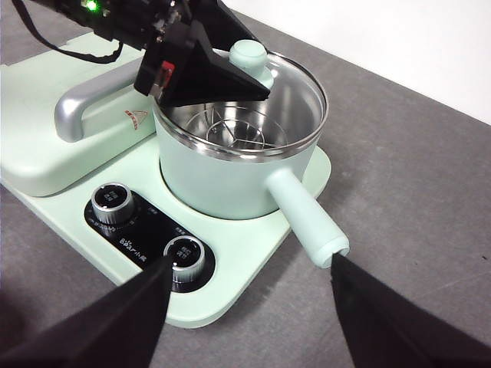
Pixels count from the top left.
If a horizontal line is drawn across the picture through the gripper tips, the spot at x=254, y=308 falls below it.
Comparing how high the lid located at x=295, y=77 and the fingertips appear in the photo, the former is higher.
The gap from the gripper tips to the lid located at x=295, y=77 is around 255 millimeters.
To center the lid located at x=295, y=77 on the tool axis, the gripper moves 42 millimeters right and 46 millimeters up.
